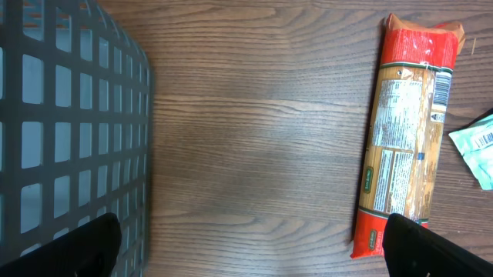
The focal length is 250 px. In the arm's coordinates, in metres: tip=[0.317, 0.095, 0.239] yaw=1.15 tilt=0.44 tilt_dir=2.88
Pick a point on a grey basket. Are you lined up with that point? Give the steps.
Grey basket: at (75, 76)
Where the gripper would land: (260, 160)
Offset right in the picture ≈ -0.138 m
Offset up in the picture ≈ 0.078 m
Picture right, in the arm's axes = (cos(yaw), sin(yaw)) = (cos(1.15), sin(1.15)) = (0.408, 0.913)
Picture up, in the arm's axes = (-sin(yaw), cos(yaw)) = (-0.913, 0.408)
Move = offset right × picture right + offset up × picture up = -0.138 × (0.408, 0.913) + 0.078 × (-0.913, 0.408) = (-0.128, -0.094) m
New position = tip + move = (0.317, 0.095) + (-0.128, -0.094) = (0.189, 0.001) m
Length of the move = √((-0.128)² + (-0.094)²) = 0.159 m
Lined up (within 0.02 m)? 0.159 ≥ 0.02, so no
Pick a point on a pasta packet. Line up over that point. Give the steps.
Pasta packet: at (421, 49)
Where the gripper would land: (260, 160)
Offset right in the picture ≈ 0.187 m
Offset up in the picture ≈ 0.137 m
Picture right, in the arm's axes = (cos(yaw), sin(yaw)) = (cos(1.15), sin(1.15)) = (0.408, 0.913)
Picture up, in the arm's axes = (-sin(yaw), cos(yaw)) = (-0.913, 0.408)
Move = offset right × picture right + offset up × picture up = 0.187 × (0.408, 0.913) + 0.137 × (-0.913, 0.408) = (-0.049, 0.227) m
New position = tip + move = (0.317, 0.095) + (-0.049, 0.227) = (0.268, 0.322) m
Length of the move = √((-0.049)² + 0.227²) = 0.232 m
Lined up before moving (within 0.02 m)? 0.232 ≥ 0.02, so no
